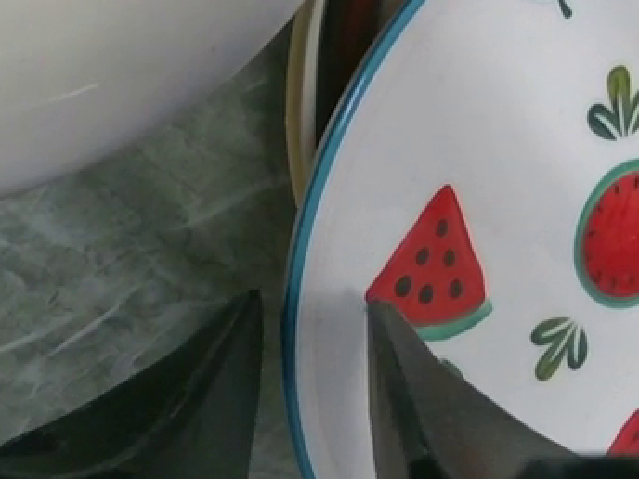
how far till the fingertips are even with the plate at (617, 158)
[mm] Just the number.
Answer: 54
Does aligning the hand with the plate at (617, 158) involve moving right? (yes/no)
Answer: yes
